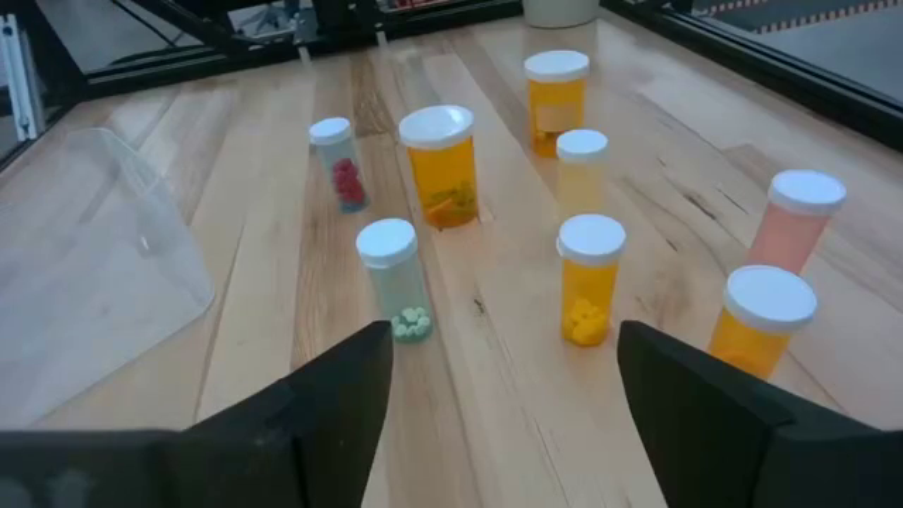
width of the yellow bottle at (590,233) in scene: 0.023 meters
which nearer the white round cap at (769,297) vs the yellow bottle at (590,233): the white round cap
